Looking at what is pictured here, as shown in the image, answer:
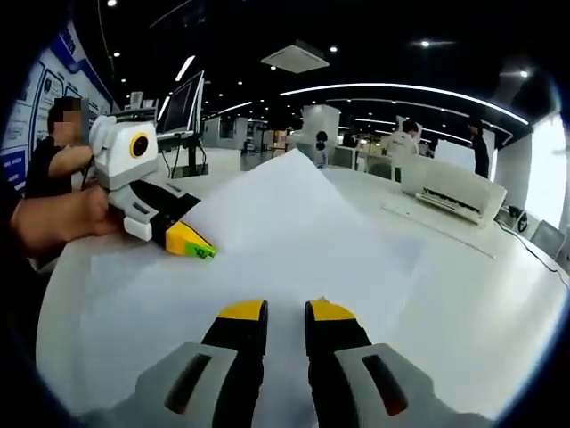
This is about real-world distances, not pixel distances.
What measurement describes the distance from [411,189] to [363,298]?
1.989ft

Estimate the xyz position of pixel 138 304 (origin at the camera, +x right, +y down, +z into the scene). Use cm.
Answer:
(-10.9, 6.5, 9.5)

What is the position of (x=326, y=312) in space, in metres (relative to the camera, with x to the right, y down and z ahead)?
(0.023, 0.054, 0.095)

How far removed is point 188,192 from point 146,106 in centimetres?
469.9

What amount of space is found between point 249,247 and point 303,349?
11.6 centimetres

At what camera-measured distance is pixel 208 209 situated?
16.8 cm

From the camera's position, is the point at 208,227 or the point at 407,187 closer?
the point at 208,227

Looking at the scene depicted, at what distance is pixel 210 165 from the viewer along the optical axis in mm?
1785

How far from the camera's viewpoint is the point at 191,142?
645 millimetres

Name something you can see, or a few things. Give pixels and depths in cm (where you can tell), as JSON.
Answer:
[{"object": "papers", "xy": [294, 241], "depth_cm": 20.7}, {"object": "white table", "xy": [499, 294]}]

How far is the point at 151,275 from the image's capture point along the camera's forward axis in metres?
0.127

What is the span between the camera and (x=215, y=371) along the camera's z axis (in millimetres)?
41

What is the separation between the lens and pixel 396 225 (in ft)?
0.962

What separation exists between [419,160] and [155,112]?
194.69 inches

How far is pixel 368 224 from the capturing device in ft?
0.937

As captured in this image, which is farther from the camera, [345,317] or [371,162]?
[371,162]

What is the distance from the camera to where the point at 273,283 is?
14.3 centimetres

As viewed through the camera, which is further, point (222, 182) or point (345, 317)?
point (222, 182)
